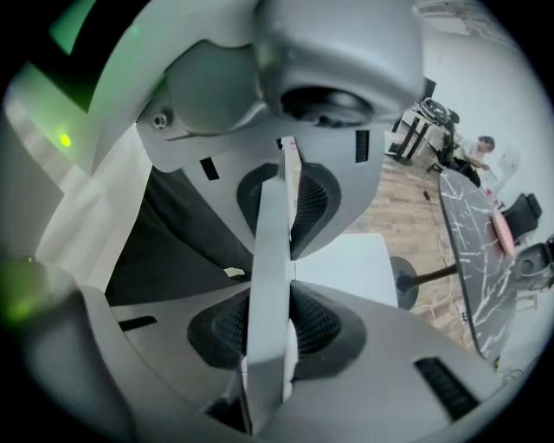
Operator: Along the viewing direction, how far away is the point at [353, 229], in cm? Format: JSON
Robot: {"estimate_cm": 96.4}
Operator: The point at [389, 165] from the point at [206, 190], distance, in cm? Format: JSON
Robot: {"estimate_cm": 205.3}
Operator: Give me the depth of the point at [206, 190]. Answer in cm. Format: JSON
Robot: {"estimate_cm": 8.6}
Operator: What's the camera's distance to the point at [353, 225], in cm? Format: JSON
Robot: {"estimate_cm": 98.2}
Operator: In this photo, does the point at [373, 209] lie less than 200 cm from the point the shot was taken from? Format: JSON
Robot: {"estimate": true}
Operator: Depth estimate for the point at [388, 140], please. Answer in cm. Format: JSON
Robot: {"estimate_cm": 133.0}
